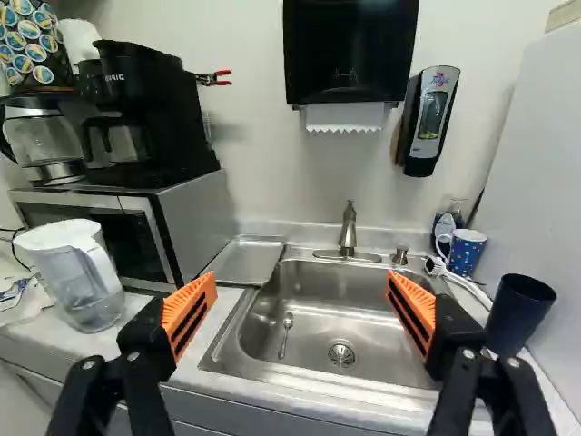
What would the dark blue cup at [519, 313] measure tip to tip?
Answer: I make the dark blue cup at [519, 313] about 18.3 cm.
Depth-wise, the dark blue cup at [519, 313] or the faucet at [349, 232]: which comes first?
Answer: The dark blue cup, I think.
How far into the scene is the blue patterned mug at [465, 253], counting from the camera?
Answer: 67.0 cm, roughly.
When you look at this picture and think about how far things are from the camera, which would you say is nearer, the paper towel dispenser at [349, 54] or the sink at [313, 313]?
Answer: I'd say the paper towel dispenser.
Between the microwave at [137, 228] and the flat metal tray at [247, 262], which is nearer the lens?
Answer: Going with the microwave.
